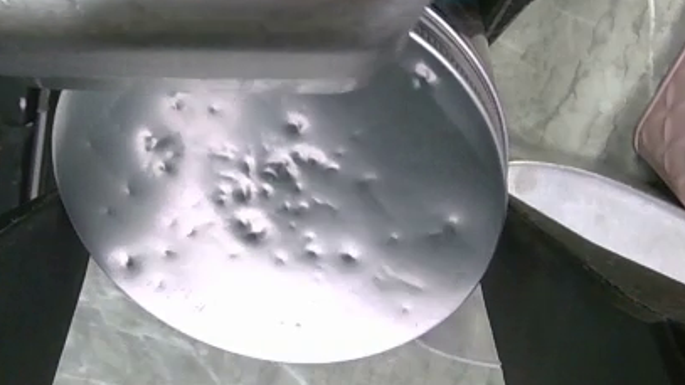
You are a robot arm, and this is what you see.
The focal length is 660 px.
Prompt: Is the round silvery container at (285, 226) less than 6 centimetres away from the gripper tips or not? Answer yes or no.
Response: Yes

